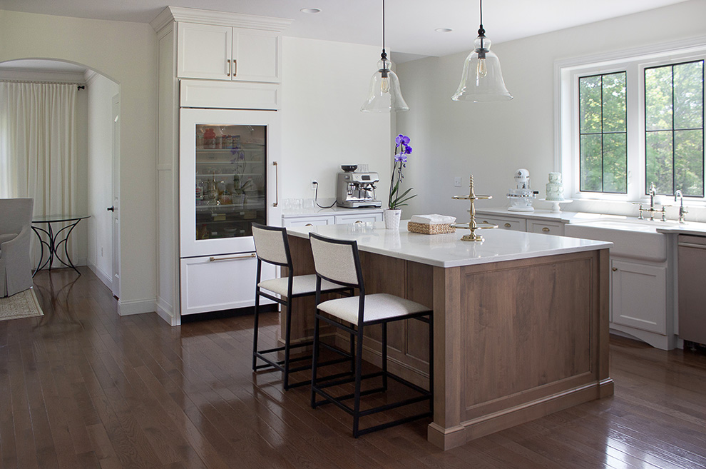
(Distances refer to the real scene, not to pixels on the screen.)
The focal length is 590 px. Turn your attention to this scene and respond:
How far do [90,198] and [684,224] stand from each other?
666 cm

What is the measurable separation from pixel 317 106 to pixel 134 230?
2.04 meters

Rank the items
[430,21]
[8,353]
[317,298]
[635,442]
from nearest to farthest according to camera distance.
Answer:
[635,442] < [317,298] < [8,353] < [430,21]

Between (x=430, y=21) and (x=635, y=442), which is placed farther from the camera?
(x=430, y=21)

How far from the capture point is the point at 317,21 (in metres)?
4.90

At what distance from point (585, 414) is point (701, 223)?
2.11 meters

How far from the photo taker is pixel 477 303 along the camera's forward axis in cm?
272

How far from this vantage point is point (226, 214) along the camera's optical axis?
5004 mm

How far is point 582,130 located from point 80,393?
14.5 feet

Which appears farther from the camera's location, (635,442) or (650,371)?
(650,371)

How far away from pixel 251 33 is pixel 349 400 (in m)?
3.18

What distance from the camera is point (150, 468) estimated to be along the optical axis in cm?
246

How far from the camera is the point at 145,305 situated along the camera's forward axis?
5.23 meters

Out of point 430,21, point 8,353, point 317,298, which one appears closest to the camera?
point 317,298

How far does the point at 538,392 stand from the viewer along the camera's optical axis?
9.72ft

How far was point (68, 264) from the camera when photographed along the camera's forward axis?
25.3 feet

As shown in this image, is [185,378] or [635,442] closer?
[635,442]

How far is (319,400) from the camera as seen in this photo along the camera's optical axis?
3.19m

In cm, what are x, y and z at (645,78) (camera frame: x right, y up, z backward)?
(234, 125, -475)

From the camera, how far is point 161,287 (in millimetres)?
5125

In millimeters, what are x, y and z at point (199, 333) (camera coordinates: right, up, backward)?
(-1186, -765, -4566)

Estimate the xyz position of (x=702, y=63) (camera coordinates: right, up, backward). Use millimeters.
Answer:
(2577, 1258, -4367)

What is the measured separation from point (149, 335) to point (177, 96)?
1870 mm
